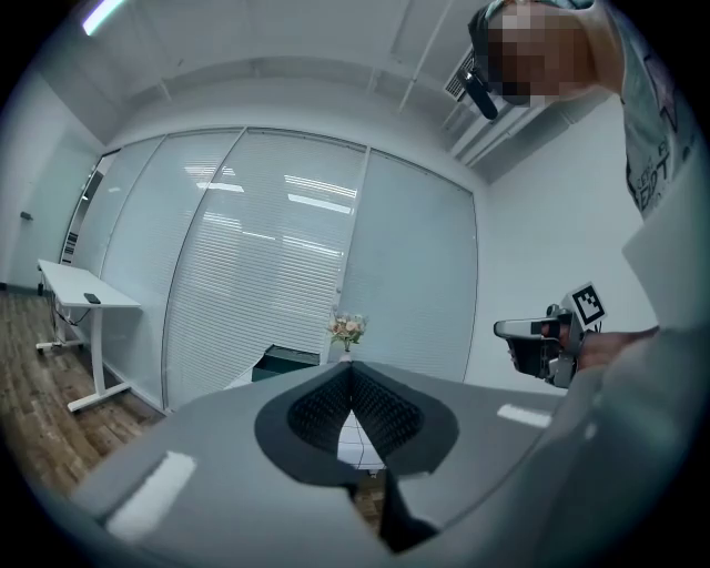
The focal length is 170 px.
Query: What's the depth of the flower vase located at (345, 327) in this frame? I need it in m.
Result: 0.700 m.
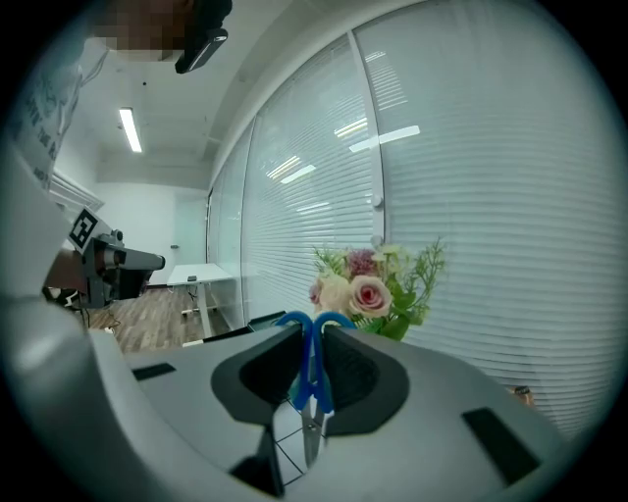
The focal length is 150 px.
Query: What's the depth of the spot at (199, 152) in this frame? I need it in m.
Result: 2.733 m.
